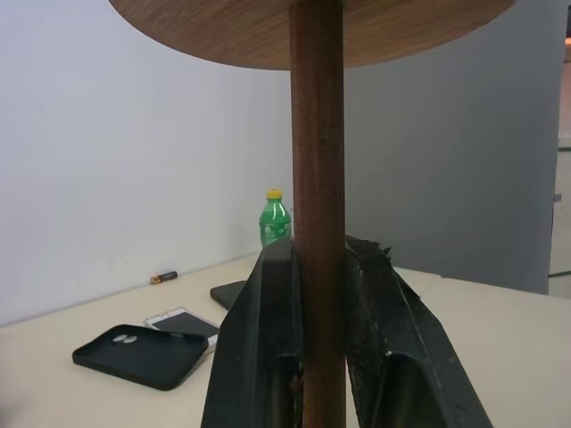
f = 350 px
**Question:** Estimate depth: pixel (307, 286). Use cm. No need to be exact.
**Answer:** Pixel (307, 286) sits about 8 cm away.

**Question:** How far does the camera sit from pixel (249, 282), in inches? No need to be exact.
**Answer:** Looks like 3 in.

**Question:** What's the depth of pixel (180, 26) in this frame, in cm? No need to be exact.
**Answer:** Close to 11 cm.

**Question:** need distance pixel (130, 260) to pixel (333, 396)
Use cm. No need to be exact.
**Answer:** About 64 cm apart.

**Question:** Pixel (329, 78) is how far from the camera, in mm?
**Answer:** I'd estimate 85 mm.

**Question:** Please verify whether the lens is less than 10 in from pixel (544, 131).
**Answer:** no

